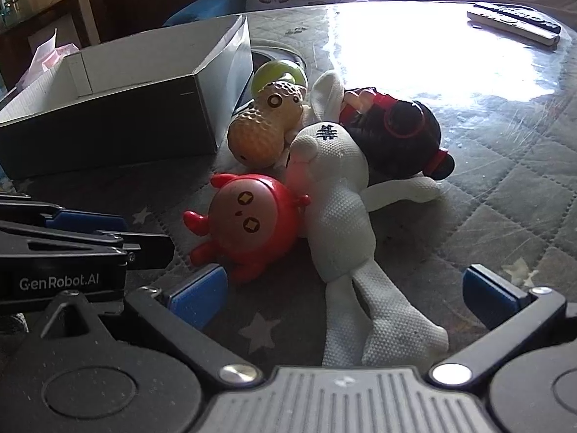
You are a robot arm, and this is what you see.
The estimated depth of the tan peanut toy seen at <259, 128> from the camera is 23.9 centimeters.
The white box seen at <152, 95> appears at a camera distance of 24.5 centimeters.
